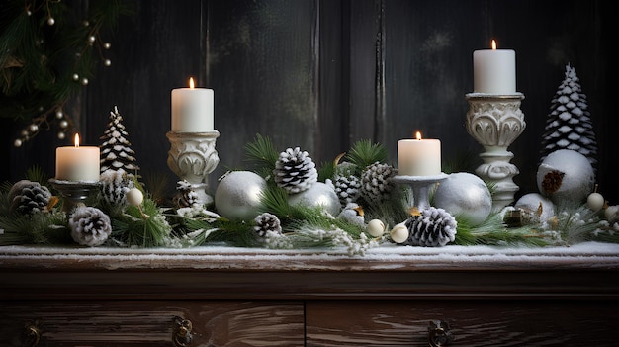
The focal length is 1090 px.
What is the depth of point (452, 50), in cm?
215.4
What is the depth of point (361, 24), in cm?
217.1
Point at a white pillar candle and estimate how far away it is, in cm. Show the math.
Pixel: (192, 109)
Edges: (192, 78), (192, 131)
Apparent size = 131 - 78 = 53 px
True size: about 9.0 cm
Depth = focal length * true size / apparent size = 1090 * 9.0 / 53 = 185.1 cm
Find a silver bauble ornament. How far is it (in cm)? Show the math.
Pixel: (566, 177)
Edges: (537, 172), (594, 182)
Apparent size = sqrt((594 - 537)^2 + (182 - 172)^2) = 58 px
True size: about 10.1 cm
Depth = focal length * true size / apparent size = 1090 * 10.1 / 58 = 189.8 cm
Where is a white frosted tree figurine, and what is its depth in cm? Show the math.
Pixel: (570, 121)
Edges: (568, 64), (572, 149)
Apparent size = sqrt((572 - 568)^2 + (149 - 64)^2) = 85 px
True size: about 15.5 cm
Depth = focal length * true size / apparent size = 1090 * 15.5 / 85 = 198.8 cm
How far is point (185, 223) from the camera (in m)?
1.782
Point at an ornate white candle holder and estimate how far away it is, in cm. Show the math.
Pixel: (496, 140)
Edges: (492, 94), (502, 207)
Apparent size = sqrt((502 - 492)^2 + (207 - 94)^2) = 113 px
True size: about 19.5 cm
Depth = focal length * true size / apparent size = 1090 * 19.5 / 113 = 188.1 cm
